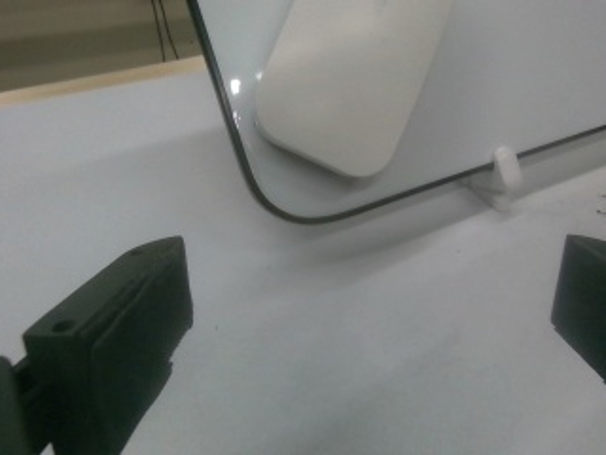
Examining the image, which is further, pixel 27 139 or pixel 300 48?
pixel 27 139

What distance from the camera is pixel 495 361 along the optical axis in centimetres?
16.1

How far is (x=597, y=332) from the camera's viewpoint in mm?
76

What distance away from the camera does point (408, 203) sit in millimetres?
232

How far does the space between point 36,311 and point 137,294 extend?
16.2 cm

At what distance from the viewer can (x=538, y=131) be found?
0.216 metres

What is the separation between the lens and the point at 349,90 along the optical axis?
17.3 centimetres

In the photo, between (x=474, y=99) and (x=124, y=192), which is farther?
(x=124, y=192)

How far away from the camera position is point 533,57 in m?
0.214

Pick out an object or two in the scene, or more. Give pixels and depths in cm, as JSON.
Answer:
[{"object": "eraser", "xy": [347, 86], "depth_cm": 17.3}]

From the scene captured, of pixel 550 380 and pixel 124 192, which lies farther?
pixel 124 192

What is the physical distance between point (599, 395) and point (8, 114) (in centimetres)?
42.8

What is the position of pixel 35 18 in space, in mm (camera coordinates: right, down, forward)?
(-764, -600, 1226)

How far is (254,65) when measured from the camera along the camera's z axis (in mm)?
177

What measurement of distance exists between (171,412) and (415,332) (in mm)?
102

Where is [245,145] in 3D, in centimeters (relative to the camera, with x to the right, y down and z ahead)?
(-2.4, -3.5, 17.7)

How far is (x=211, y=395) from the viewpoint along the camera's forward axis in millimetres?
163

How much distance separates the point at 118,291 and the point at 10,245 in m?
0.209
